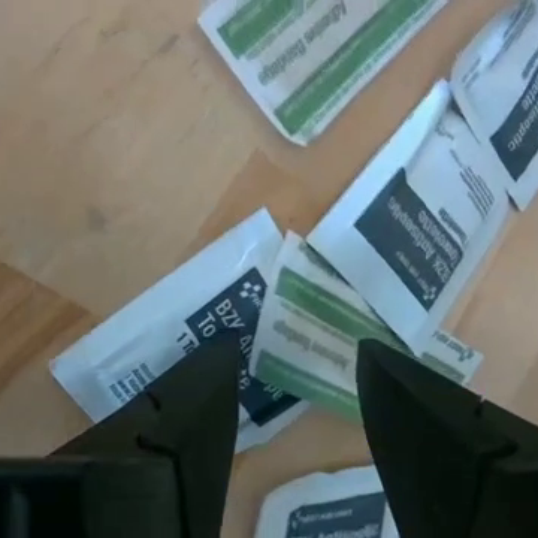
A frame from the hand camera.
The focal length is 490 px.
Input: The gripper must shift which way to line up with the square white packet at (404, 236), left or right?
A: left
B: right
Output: B: right
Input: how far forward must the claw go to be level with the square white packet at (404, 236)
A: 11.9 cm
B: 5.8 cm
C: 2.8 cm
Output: C: 2.8 cm
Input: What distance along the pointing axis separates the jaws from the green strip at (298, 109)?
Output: 1.7 cm
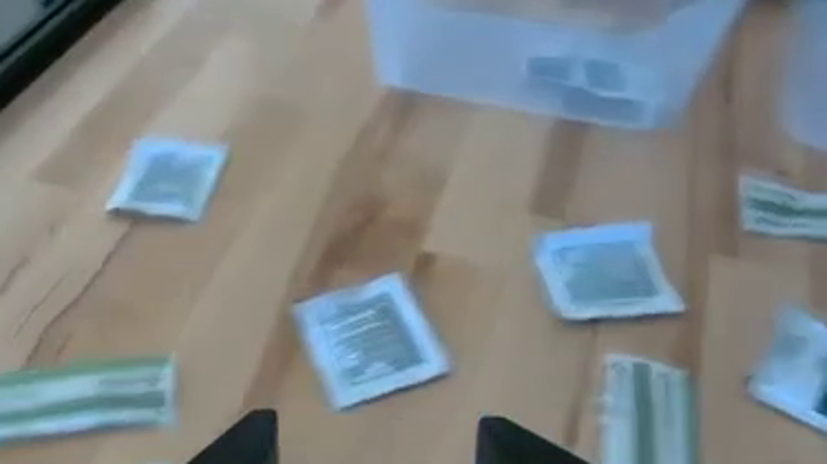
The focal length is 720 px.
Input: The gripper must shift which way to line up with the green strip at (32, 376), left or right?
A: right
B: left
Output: B: left
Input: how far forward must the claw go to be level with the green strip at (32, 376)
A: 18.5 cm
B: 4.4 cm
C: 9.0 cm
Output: A: 18.5 cm
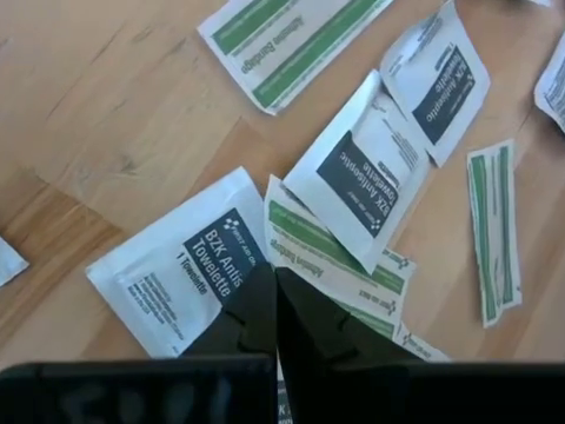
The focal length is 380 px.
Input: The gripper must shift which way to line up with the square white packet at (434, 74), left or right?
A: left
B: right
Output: B: right
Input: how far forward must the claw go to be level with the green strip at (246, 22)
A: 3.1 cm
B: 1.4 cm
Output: A: 3.1 cm
